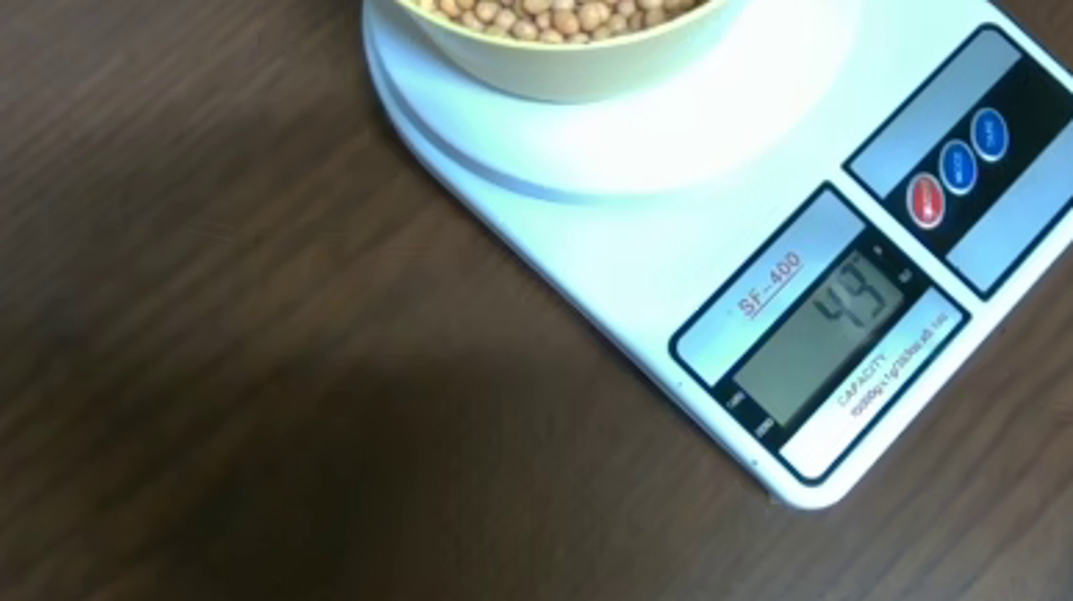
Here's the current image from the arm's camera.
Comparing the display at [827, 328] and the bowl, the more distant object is the display.
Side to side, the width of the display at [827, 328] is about 2.0 cm.
